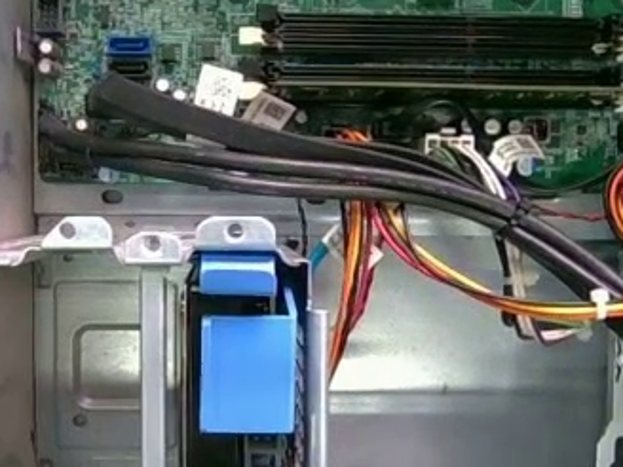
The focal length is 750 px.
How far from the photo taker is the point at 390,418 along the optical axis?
328mm

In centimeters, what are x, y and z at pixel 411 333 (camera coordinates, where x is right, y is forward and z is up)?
(4.2, 32.9, -4.3)

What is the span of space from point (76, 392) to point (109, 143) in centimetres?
12.1

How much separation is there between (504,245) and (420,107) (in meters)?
0.063

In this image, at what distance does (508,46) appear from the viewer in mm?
306

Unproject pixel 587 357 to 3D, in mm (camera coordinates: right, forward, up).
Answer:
(120, 339, -55)

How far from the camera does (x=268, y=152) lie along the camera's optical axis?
0.233m

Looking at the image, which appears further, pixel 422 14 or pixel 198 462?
pixel 422 14

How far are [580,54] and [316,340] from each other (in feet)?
0.634

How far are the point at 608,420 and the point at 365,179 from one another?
0.130 metres

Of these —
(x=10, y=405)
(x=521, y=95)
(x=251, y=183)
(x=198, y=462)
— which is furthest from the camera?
(x=521, y=95)

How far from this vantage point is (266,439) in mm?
168

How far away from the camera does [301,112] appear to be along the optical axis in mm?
293

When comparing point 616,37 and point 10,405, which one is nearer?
point 10,405

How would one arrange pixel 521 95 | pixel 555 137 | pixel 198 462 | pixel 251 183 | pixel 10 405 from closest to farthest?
pixel 198 462
pixel 251 183
pixel 10 405
pixel 521 95
pixel 555 137

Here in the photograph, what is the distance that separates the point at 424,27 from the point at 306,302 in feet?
0.541

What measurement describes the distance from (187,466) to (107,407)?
156 millimetres

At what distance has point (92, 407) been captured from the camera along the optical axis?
1.016 feet

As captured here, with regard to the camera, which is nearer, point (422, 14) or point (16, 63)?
point (16, 63)

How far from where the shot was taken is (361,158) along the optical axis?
0.791 ft

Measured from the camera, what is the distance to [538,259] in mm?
252

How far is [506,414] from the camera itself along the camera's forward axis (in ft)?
1.099

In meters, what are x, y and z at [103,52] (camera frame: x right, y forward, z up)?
(-0.082, 0.292, 0.072)
